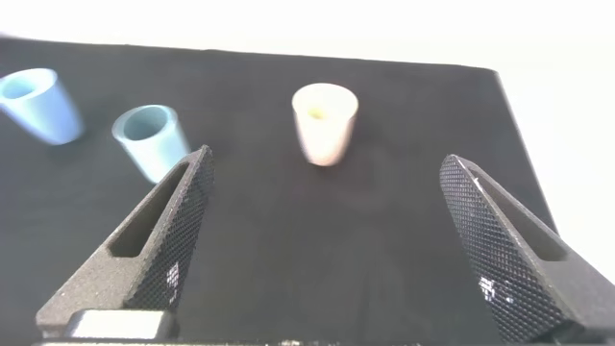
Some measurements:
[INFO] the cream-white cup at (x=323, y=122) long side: 117 mm
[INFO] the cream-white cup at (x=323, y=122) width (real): 80 mm
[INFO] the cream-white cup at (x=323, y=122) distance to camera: 394 mm
